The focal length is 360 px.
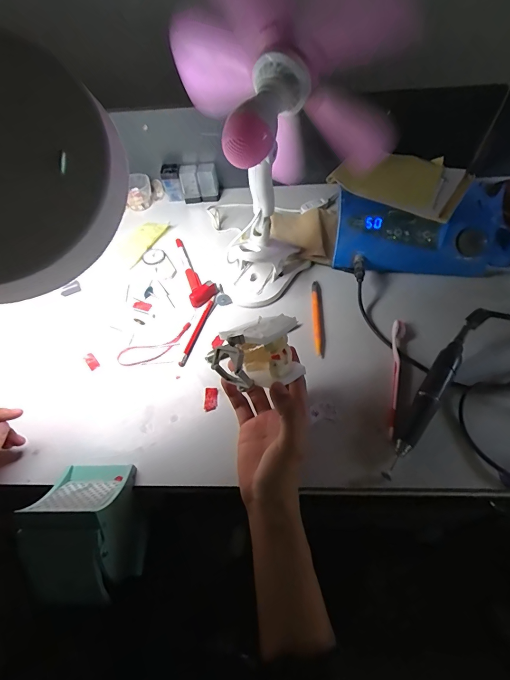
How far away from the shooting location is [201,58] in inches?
17.69

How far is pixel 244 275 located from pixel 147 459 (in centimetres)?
28.5

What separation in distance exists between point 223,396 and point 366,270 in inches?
11.09

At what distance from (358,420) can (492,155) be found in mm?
565

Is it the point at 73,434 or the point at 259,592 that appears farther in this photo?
the point at 73,434

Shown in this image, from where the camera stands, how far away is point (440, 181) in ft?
1.764

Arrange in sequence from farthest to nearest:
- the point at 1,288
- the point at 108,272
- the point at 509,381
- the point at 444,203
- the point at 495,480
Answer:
1. the point at 108,272
2. the point at 444,203
3. the point at 509,381
4. the point at 495,480
5. the point at 1,288

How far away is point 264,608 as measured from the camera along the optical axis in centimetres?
31.2

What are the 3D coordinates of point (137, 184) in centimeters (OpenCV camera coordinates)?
(-20.9, -27.6, 63.5)

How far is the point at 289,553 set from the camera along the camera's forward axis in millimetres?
314

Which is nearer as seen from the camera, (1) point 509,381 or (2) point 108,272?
(1) point 509,381

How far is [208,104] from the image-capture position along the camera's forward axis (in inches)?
21.36

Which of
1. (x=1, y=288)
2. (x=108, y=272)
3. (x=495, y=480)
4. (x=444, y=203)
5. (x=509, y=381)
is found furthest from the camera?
(x=108, y=272)

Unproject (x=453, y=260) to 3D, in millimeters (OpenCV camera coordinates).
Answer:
(284, -113, 512)

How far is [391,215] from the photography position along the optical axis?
1.682 ft

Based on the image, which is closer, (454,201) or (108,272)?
(454,201)

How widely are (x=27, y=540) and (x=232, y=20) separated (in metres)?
0.609

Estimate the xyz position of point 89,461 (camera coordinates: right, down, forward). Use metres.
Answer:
(-0.188, 0.138, 0.405)

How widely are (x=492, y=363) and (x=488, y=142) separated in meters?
0.425

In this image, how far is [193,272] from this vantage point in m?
0.552

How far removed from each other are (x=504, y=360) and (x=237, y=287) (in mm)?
364

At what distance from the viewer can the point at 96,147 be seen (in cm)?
33.9

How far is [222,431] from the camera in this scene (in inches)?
16.76
